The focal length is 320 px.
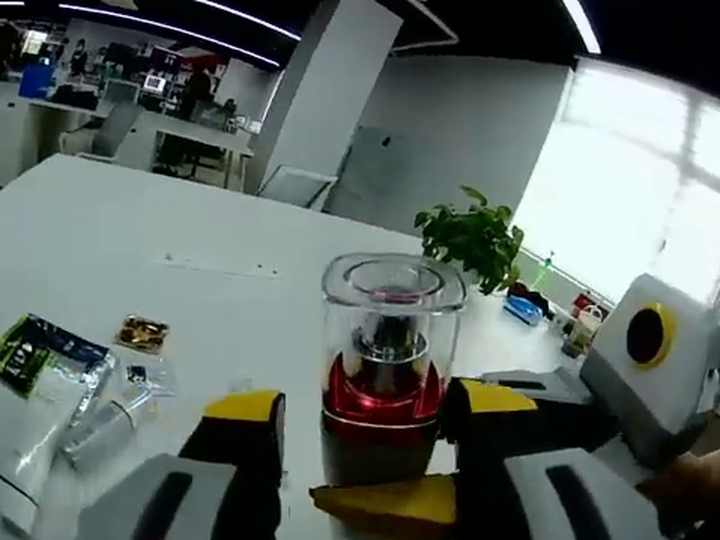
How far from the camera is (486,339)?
78.7 centimetres

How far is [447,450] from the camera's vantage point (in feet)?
1.24

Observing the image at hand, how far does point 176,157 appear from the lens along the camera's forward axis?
2.84 meters

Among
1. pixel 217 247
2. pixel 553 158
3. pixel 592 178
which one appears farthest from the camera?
pixel 553 158

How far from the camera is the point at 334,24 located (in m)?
2.25

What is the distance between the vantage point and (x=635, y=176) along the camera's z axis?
159.1 cm

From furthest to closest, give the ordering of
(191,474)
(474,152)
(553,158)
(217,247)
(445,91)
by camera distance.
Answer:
(445,91), (474,152), (553,158), (217,247), (191,474)

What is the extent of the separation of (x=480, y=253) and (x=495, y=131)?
2.16 metres

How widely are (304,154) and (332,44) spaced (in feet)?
3.62

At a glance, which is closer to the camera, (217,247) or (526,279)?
(217,247)

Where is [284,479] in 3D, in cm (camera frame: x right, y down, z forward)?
(-7.5, 21.1, 26.2)

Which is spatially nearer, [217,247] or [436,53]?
[217,247]

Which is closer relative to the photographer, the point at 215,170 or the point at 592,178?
the point at 592,178

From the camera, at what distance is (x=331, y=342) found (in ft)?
0.28

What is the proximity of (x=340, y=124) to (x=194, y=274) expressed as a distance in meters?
2.77

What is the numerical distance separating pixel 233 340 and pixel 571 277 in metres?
2.35

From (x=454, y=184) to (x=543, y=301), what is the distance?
1865 mm

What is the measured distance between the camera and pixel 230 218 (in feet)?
2.77

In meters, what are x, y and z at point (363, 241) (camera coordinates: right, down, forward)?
(0.011, -0.107, 1.193)

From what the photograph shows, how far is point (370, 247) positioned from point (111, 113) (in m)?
1.97

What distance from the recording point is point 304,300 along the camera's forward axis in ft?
2.01

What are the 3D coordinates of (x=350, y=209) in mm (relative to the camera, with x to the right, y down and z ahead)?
(-112, -737, 3854)

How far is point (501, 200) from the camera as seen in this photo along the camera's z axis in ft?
8.01
